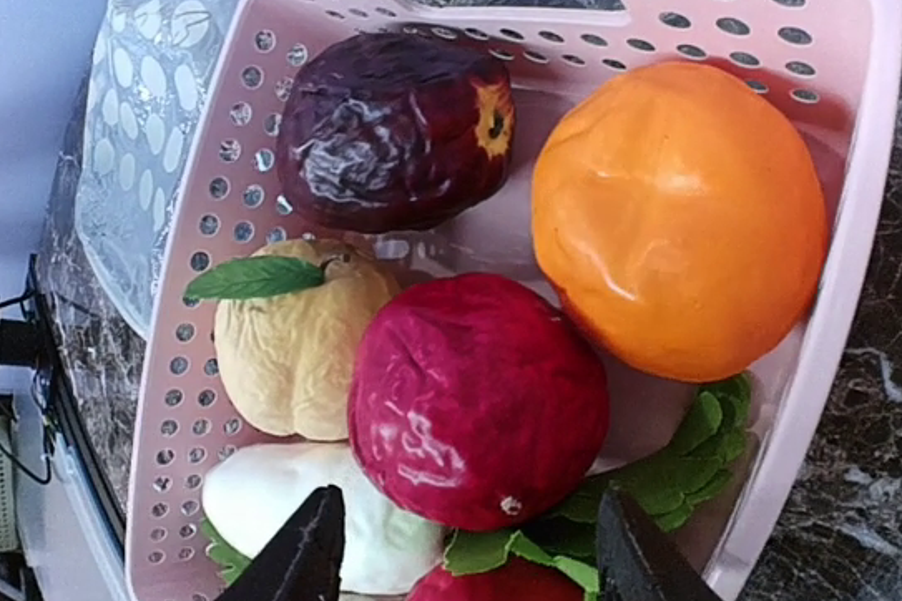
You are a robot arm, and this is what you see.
Operator: Would pushing the green leaf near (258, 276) toward the gripper mean moving it leftward in the camera's view?
Robot: no
Operator: Which side edge of the image, right or left, would the green leaf reach if pushed sideways along the longest route out?
Robot: right
